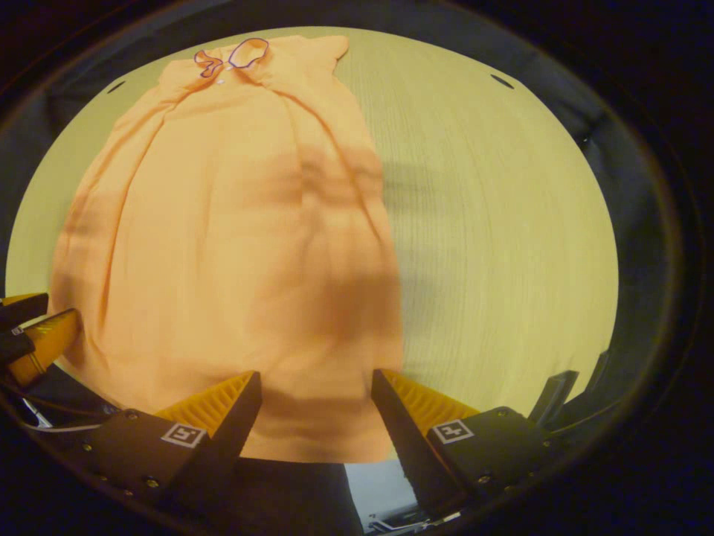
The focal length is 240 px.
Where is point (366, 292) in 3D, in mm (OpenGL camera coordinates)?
(6, -16, -137)

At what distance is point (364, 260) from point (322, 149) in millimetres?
92

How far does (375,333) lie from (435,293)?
46mm

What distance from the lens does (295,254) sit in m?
0.133

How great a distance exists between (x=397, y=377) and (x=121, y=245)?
0.223m

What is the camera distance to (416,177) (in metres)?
0.155

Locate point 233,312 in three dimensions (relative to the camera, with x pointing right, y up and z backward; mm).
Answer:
(-73, -30, -125)

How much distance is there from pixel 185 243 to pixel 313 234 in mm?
85

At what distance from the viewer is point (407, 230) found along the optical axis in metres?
0.148

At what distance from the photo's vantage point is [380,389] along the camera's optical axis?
0.125m

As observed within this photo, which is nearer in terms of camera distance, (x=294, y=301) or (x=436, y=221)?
(x=294, y=301)

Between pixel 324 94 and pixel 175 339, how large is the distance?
0.249 metres

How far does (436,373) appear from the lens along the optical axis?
0.137 m

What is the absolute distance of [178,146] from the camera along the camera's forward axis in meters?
0.131

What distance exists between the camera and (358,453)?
12.4 cm

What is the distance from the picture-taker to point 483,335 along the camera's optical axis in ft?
0.473

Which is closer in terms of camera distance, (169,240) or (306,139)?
(169,240)

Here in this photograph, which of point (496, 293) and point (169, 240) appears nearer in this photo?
point (169, 240)

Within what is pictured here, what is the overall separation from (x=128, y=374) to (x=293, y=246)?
0.182 metres

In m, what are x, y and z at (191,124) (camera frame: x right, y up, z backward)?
(-0.137, 0.149, -0.135)

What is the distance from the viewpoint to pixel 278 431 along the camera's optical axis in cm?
11.9
